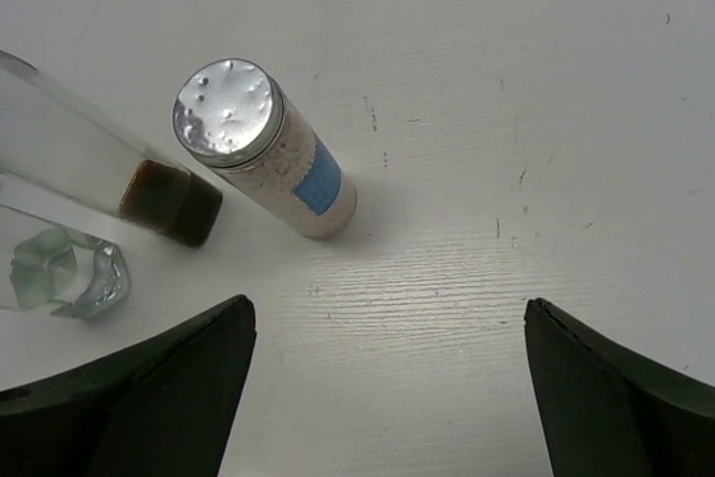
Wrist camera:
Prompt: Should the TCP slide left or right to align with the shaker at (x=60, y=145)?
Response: left

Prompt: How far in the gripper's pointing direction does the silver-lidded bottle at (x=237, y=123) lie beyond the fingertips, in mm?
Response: about 127 mm

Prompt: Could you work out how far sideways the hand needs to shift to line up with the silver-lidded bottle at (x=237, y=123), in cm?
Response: left: 8.2 cm

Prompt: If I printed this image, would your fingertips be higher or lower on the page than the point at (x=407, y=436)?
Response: higher

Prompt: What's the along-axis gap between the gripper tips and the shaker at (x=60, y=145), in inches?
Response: about 5.3 in

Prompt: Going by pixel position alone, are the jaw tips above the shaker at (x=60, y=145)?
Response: no

